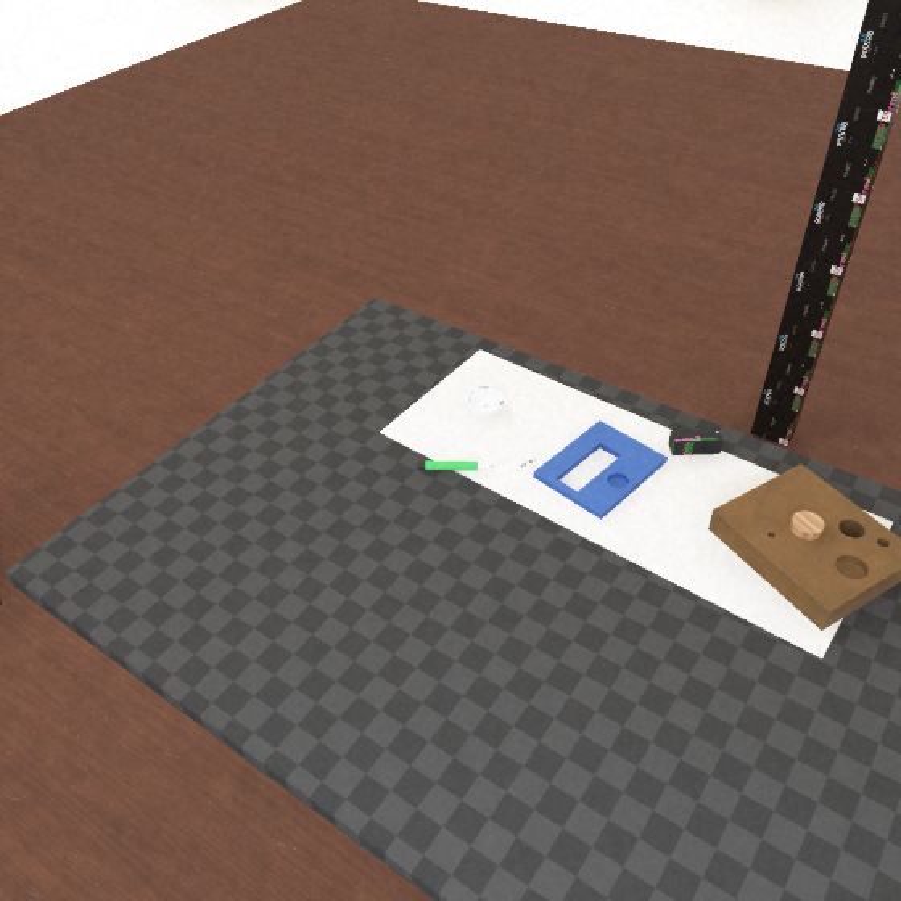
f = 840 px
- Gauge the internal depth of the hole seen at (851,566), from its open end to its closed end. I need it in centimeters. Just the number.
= 1.0
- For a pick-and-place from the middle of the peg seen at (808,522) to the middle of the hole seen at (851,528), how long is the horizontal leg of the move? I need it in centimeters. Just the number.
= 5.1
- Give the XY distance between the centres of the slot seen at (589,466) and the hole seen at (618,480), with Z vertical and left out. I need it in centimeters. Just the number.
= 4.3
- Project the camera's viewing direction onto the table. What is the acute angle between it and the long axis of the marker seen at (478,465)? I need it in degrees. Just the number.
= 85
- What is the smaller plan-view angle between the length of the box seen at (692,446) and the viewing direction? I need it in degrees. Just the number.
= 89
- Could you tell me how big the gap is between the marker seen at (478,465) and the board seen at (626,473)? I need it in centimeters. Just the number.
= 5.2
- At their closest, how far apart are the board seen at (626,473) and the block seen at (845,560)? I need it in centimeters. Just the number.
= 10.3
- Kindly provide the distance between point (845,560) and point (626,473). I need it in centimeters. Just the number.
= 27.2
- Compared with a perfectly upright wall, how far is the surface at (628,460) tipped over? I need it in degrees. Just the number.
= 89
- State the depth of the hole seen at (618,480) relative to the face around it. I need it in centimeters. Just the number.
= 0.7
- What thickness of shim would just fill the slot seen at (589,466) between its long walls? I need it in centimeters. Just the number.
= 3.5
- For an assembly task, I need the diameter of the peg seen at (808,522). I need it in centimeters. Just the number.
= 3.5
